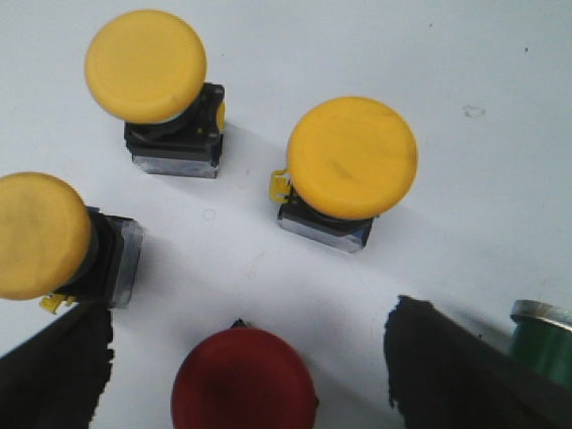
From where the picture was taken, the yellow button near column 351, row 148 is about 0.145 m away.
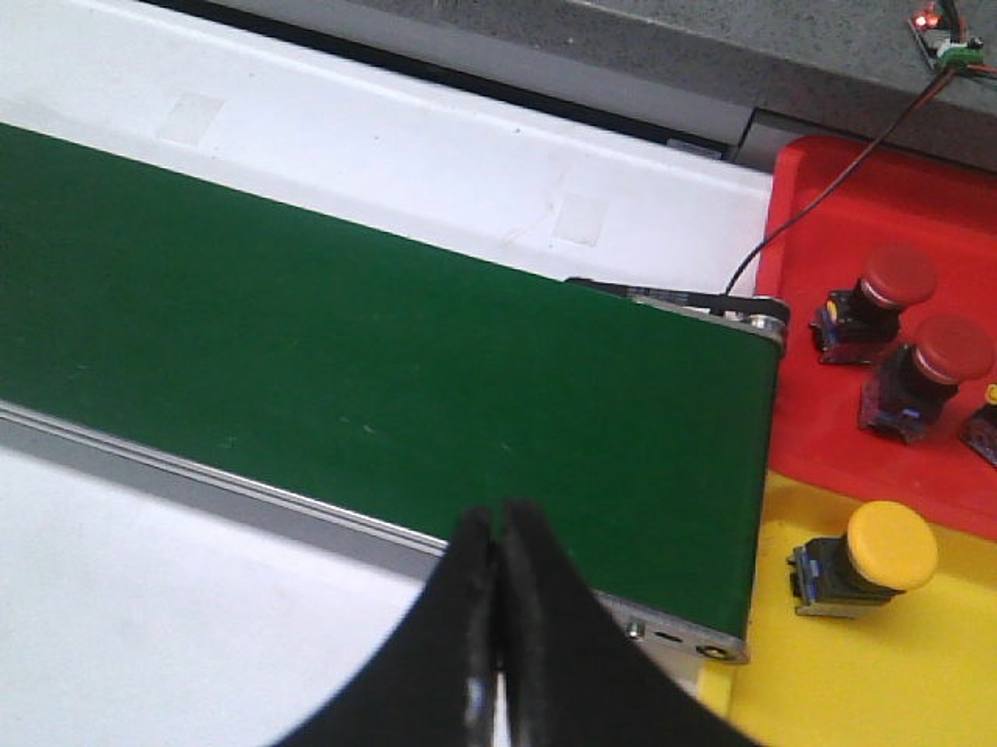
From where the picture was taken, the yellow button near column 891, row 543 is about 0.322 m away.
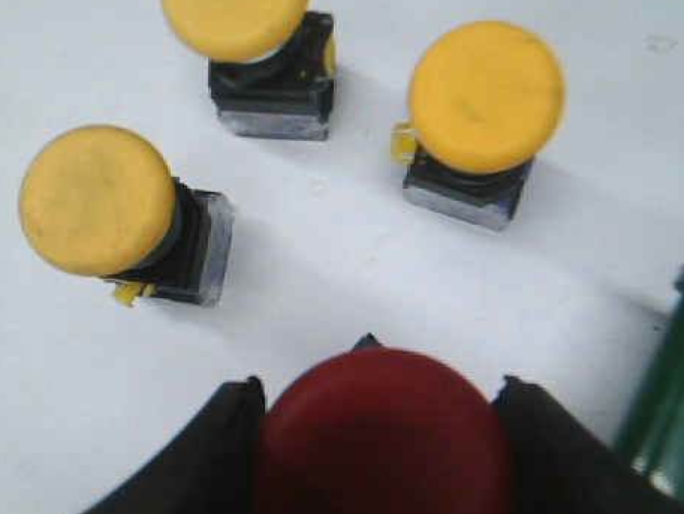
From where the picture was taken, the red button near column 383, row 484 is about 0.104 m away.
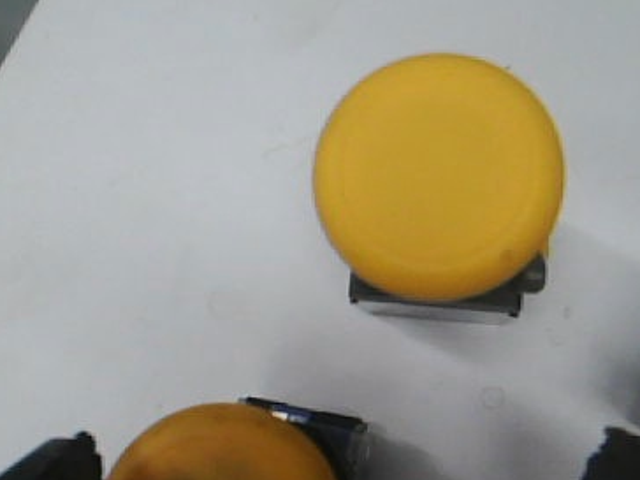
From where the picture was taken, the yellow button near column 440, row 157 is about 0.131 m away.
